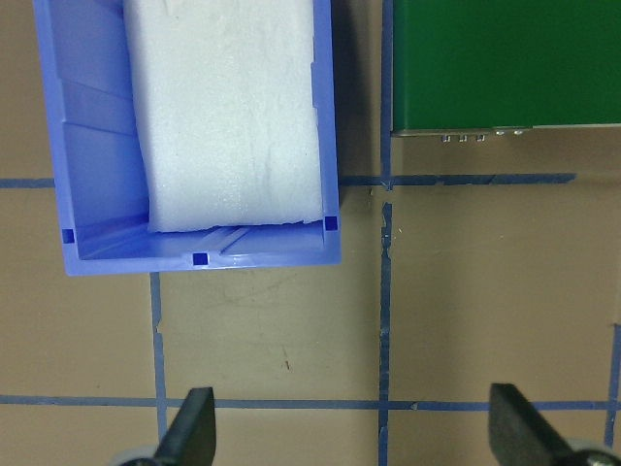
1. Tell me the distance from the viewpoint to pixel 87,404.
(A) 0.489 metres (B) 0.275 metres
(A) 0.489 metres
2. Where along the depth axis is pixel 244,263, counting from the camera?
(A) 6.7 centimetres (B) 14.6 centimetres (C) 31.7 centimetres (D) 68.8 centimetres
(C) 31.7 centimetres
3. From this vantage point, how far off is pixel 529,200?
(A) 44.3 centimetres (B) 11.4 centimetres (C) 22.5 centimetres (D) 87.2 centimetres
(A) 44.3 centimetres
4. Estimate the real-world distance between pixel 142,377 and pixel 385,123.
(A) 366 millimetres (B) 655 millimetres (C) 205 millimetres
(A) 366 millimetres
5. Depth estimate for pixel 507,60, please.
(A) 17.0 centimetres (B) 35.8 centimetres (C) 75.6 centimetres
(B) 35.8 centimetres
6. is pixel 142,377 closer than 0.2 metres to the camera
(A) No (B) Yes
(A) No
